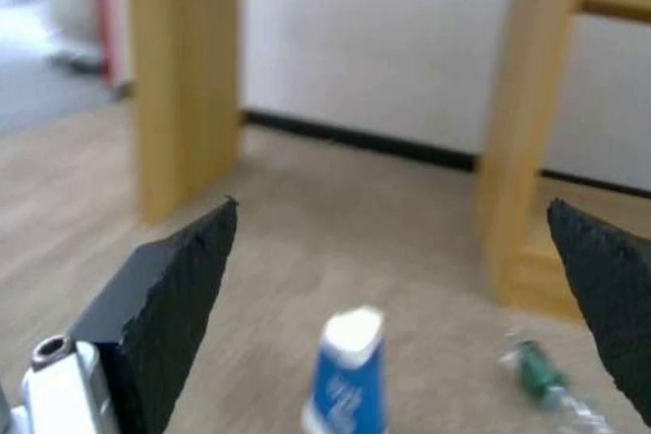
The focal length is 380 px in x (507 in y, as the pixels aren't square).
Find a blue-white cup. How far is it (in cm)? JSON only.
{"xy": [345, 409], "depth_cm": 39.3}
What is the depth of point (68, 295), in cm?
55.6
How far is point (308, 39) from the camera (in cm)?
124.2
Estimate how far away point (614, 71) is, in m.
1.125
